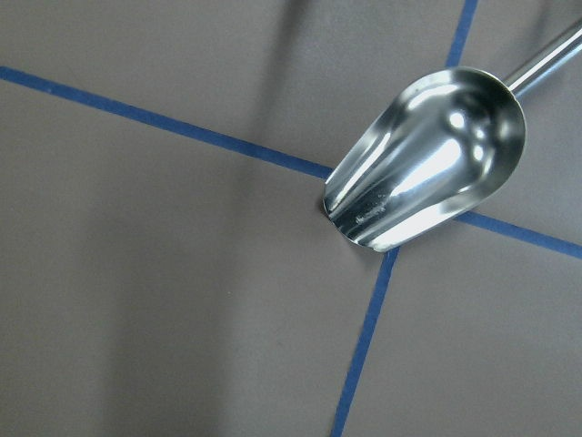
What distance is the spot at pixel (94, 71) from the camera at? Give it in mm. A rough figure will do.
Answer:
Approximately 320 mm
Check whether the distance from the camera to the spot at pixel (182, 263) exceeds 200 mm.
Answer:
Yes
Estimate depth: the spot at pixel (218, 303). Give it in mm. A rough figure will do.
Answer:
Approximately 329 mm
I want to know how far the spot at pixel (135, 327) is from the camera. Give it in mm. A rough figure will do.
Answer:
Approximately 326 mm
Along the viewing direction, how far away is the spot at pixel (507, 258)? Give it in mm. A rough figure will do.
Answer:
Approximately 339 mm
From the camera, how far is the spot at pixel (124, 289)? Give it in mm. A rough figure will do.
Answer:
Approximately 325 mm
